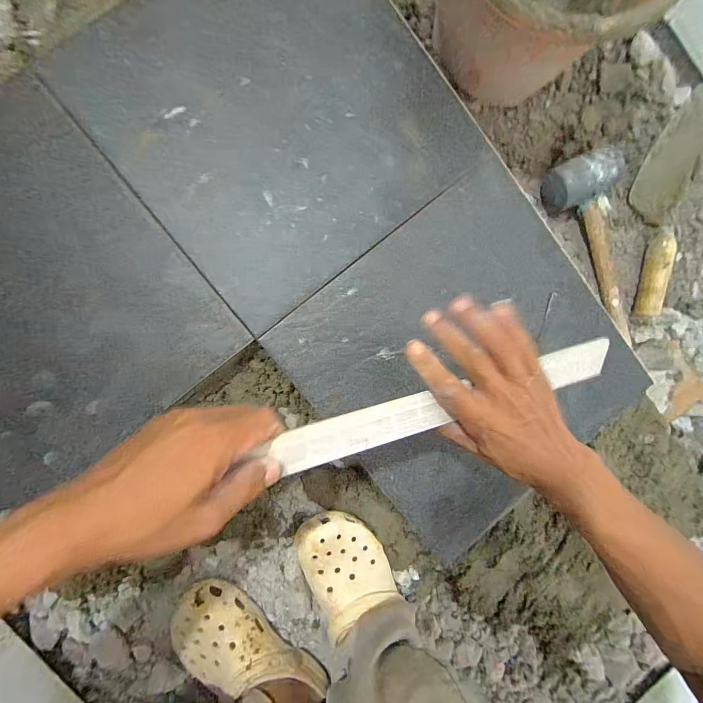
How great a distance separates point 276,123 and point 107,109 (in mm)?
194

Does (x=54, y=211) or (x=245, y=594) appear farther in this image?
(x=245, y=594)

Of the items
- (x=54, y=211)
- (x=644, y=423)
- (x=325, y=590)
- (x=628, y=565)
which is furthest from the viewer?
(x=644, y=423)

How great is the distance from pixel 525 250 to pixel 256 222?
35.1 centimetres

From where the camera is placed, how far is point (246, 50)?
1.328ft

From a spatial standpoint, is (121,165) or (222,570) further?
(222,570)

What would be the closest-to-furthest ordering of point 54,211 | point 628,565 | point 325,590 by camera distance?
point 628,565 → point 54,211 → point 325,590

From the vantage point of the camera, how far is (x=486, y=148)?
43.9 centimetres

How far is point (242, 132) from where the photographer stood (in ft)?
1.344

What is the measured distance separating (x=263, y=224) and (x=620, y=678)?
2.936 feet

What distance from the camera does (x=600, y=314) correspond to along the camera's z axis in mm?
461

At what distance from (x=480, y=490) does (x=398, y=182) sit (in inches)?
16.76

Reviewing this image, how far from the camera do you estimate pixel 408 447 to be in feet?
1.455

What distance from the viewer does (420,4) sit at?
0.484 meters

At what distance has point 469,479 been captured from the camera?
0.454m

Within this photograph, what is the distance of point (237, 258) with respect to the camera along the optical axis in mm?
412

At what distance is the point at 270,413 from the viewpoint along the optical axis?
24.4 centimetres

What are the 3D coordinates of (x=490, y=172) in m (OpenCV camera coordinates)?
(0.184, -0.236, 0.442)

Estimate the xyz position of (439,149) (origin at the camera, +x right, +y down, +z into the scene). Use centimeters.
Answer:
(11.5, -26.3, 43.6)

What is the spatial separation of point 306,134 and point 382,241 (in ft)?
0.529

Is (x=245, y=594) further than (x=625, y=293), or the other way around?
(x=625, y=293)

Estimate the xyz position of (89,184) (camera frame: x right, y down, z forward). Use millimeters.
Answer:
(-305, -194, 389)

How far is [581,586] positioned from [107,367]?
741 mm
